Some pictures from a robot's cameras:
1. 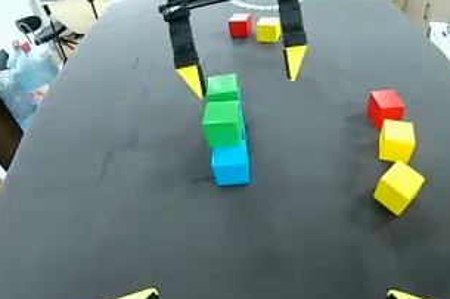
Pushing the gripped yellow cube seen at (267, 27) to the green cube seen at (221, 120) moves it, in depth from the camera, closer
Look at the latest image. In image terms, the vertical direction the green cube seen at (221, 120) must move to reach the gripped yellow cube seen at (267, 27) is up.
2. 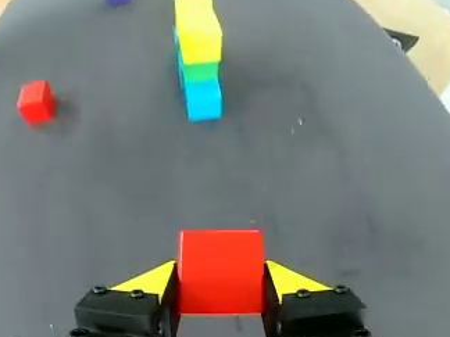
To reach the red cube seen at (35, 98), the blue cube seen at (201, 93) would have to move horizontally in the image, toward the left.
